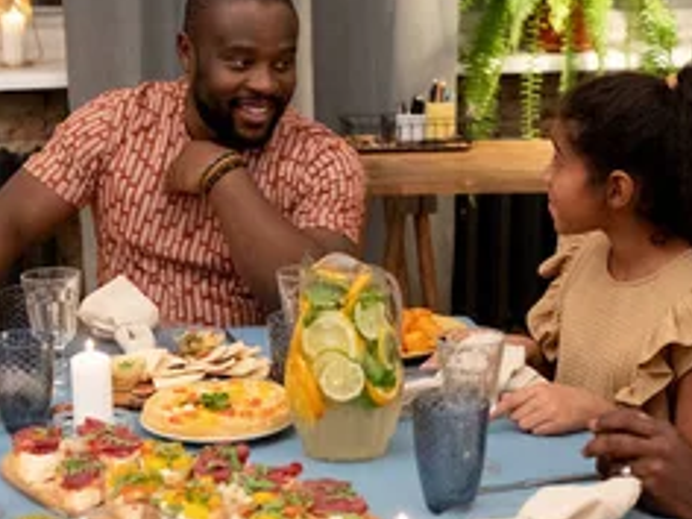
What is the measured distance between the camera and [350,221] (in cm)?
314

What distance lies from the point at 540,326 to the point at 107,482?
3.12 feet

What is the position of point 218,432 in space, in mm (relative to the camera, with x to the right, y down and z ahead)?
(-164, 222, 2100)

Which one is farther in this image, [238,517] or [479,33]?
[479,33]

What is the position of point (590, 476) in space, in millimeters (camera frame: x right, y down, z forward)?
(293, 260, 1963)

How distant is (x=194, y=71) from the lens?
123 inches

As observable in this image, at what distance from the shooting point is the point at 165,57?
13.6ft

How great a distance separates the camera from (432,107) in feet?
13.4

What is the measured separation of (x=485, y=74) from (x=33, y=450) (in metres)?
2.64

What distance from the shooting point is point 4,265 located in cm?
308

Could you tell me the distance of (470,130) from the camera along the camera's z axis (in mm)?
4416

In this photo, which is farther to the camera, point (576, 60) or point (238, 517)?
point (576, 60)

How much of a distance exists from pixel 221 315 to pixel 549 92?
174 cm

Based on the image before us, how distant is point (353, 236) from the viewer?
3138 millimetres

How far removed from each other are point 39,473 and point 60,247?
256 centimetres

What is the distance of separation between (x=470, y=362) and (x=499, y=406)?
1.27 ft

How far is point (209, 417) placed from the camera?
2146 mm

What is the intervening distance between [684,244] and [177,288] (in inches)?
44.6

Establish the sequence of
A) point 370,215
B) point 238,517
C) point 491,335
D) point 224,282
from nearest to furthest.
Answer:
1. point 238,517
2. point 491,335
3. point 224,282
4. point 370,215

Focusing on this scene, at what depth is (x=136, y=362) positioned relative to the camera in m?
2.35

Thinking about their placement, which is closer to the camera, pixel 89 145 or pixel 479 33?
pixel 89 145

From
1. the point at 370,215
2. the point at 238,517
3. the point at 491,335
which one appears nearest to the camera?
the point at 238,517

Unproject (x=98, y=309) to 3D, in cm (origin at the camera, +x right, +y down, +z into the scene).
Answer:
(-39, 8, 259)
